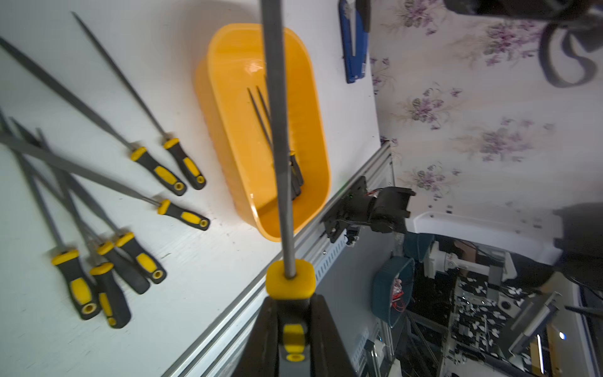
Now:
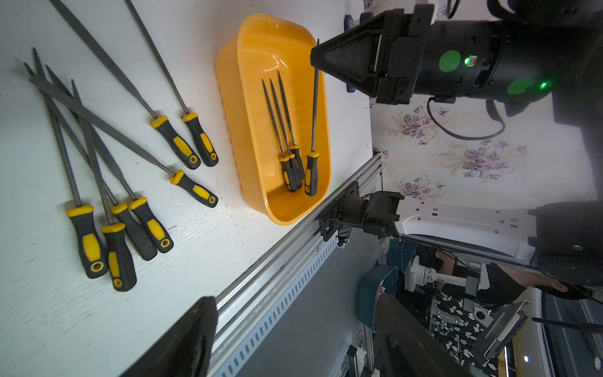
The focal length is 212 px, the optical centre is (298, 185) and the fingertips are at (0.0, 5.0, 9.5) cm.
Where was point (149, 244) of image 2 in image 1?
[141, 278]
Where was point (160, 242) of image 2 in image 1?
[152, 274]
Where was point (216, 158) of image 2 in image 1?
[203, 180]
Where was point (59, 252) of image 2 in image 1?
[50, 298]
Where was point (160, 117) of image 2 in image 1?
[138, 150]
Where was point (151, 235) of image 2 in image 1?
[142, 269]
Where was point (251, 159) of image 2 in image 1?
[238, 179]
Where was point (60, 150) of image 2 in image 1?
[38, 202]
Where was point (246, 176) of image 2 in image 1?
[236, 193]
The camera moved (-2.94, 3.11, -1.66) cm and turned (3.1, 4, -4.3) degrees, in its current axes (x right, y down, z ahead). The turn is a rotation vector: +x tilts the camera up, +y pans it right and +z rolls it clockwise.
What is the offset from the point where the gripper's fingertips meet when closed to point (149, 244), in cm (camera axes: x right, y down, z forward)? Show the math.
Match in image 1: (141, 278)
Lens distortion: small
Without the rotation = (141, 278) rotated by (-3.1, -4, 4.3) degrees = (105, 284)
Disparity in x = 105 - 149 = -44 px
Pixels from centre = 105 - 298 = -193 px
Depth = (focal length * move right - pixels from centre * move ahead) / disparity = (212 * (-2.94) - (-193) * (-1.66)) / (-44) = (-623.28 - 320.38) / (-44) = -943.66 / (-44) = 21.4 cm
Right of the camera ~ -15.0 cm
Down from the camera ~ 5.6 cm
From the fingertips = (right, down, depth) - fingertips = (-15.0, 5.6, 21.4) - (0.0, 5.0, 9.5) = (-15.0, 0.6, 11.9) cm
Between the fingers? no
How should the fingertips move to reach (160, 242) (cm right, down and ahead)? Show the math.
Match in image 1: (152, 274)
Lens distortion: small
Without the rotation = (152, 274) rotated by (-3.1, -4, 4.3) degrees = (118, 280)
Disparity in x = 118 - 160 = -42 px
Pixels from centre = 118 - 298 = -180 px
Depth = (focal length * move right - pixels from centre * move ahead) / disparity = (212 * (-2.94) - (-180) * (-1.66)) / (-42) = (-623.28 - 298.8) / (-42) = -922.08 / (-42) = 22.0 cm
Right of the camera ~ -14.3 cm
Down from the camera ~ 5.5 cm
From the fingertips = (right, down, depth) - fingertips = (-14.3, 5.5, 22.0) - (0.0, 5.0, 9.5) = (-14.3, 0.5, 12.5) cm
Between the fingers? no
